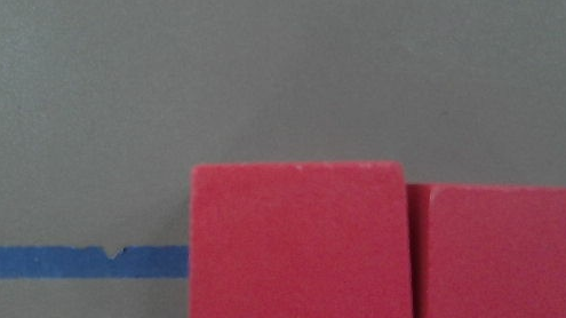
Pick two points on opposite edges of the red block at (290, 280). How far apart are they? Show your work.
Actual size ~ 4.9 cm
Edge pixels: (190, 282), (409, 279)
Size in the image = sqrt((409 - 190)**2 + (282 - 279)**2) = 219 px
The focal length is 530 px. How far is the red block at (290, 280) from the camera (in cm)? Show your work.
Distance = focal length * actual size / size in the image = 530 * 4.9 / 219 = 11.9 cm
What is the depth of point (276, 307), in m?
0.118
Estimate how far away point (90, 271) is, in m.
0.167
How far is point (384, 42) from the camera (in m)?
0.175
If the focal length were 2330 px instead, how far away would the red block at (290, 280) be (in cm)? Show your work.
Distance = focal length * actual size / size in the image = 2330 * 4.9 / 219 = 52.1 cm
